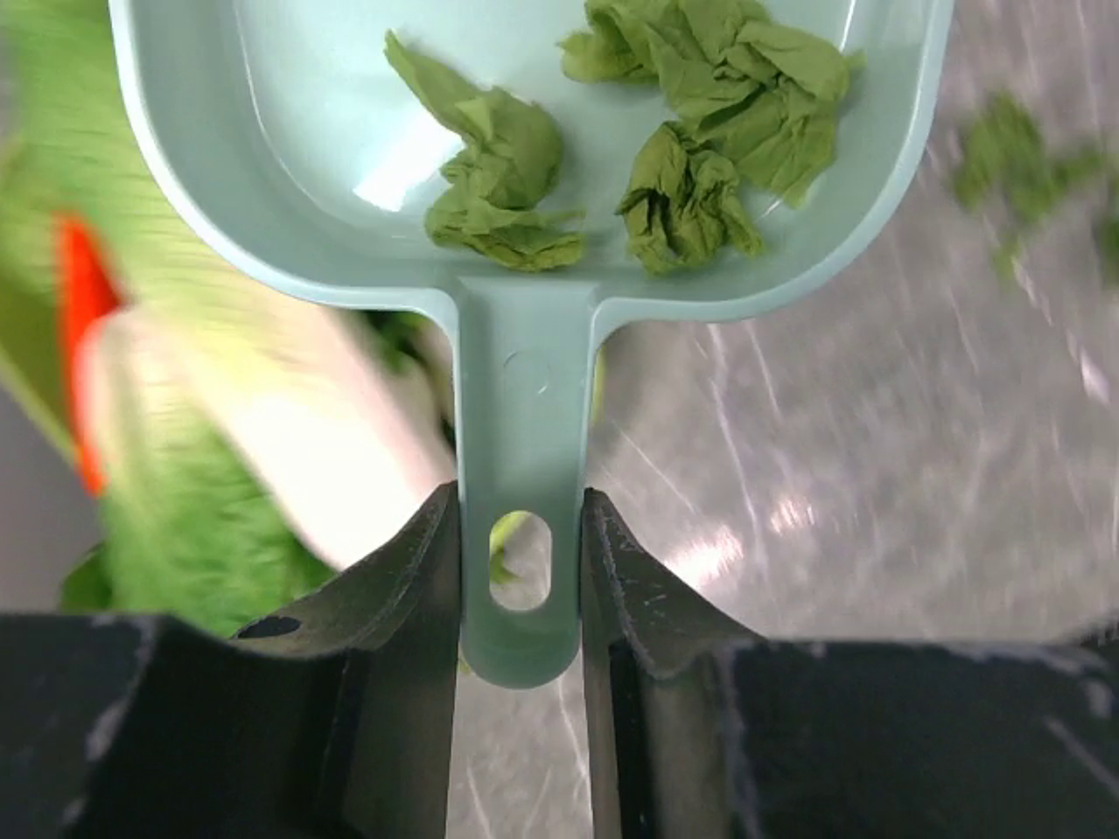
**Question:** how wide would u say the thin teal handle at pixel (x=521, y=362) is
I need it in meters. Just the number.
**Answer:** 0.024

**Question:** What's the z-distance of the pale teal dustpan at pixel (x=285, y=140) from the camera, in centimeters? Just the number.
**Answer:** 14.4

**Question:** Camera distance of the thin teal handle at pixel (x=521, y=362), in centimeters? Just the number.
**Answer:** 13.0

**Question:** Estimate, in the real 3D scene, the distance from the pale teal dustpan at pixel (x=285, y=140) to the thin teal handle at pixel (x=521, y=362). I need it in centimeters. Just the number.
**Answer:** 7.2

